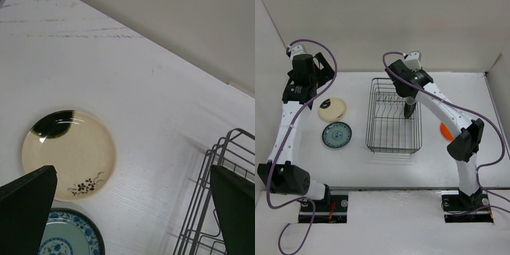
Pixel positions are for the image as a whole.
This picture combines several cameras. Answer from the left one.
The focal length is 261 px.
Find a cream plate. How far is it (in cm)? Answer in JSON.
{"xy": [76, 155], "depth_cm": 43.9}
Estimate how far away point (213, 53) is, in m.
0.53
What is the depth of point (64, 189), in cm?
42.1
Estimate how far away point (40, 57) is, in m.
0.45
